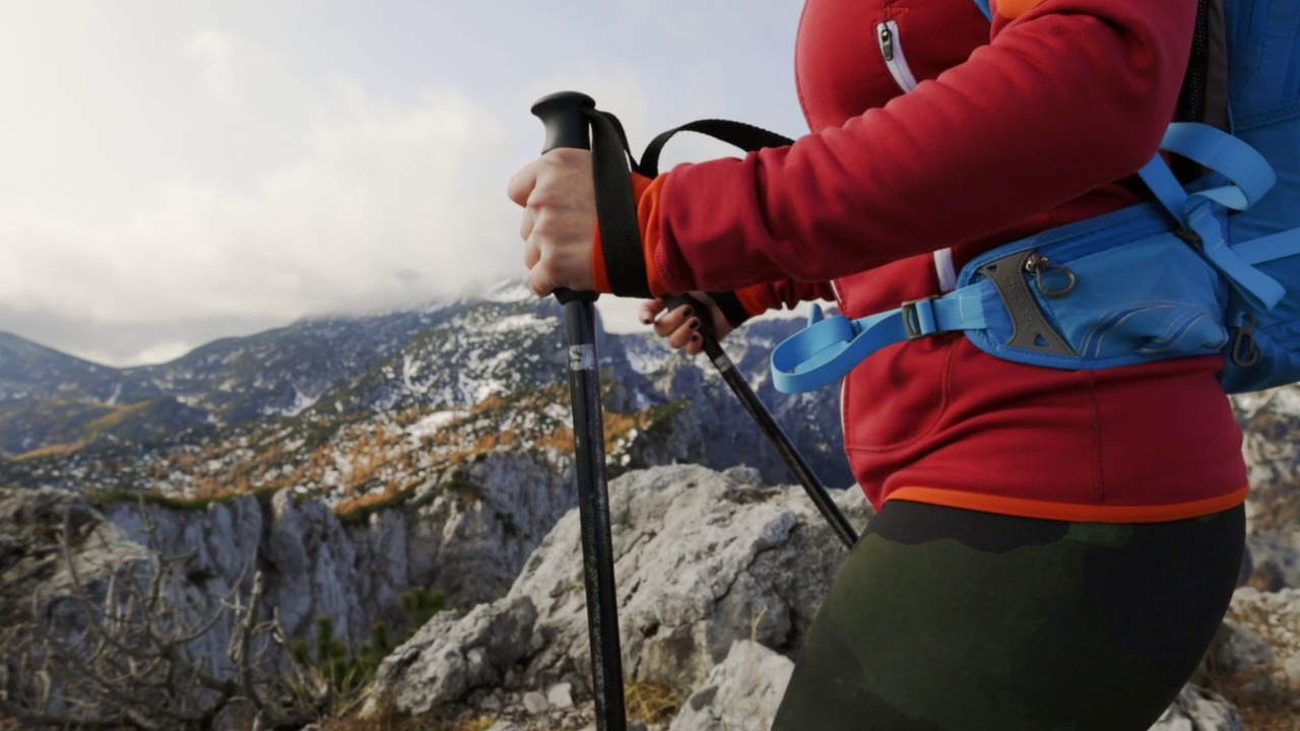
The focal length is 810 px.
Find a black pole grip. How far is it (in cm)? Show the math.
Location: (567, 135)
Edges: (562, 91), (575, 300)
Size in pixels = sqrt((575 - 562)^2 + (300 - 91)^2) = 209 px
Real size: about 15.3 cm
Depth = focal length * real size / size in pixels = 810 * 15.3 / 209 = 59.3 cm
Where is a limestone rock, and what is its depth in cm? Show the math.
Location: (668, 583)
Edges: (376, 688), (867, 509)
Size in pixels = sqrt((867 - 376)^2 + (688 - 509)^2) = 523 px
Real size: about 111.1 cm
Depth = focal length * real size / size in pixels = 810 * 111.1 / 523 = 172.1 cm
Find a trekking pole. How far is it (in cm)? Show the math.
Location: (767, 421)
Edges: (676, 294), (853, 544)
Size in pixels = sqrt((853 - 676)^2 + (544 - 294)^2) = 306 px
Real size: about 36.8 cm
Depth = focal length * real size / size in pixels = 810 * 36.8 / 306 = 97.4 cm
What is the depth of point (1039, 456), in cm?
46.4
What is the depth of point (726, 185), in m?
0.456
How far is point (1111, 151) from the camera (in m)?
0.413
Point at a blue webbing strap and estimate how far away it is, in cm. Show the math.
Location: (868, 336)
Edges: (772, 370), (983, 300)
Size in pixels = sqrt((983 - 772)^2 + (370 - 300)^2) = 222 px
Real size: about 15.2 cm
Depth = focal length * real size / size in pixels = 810 * 15.2 / 222 = 55.5 cm
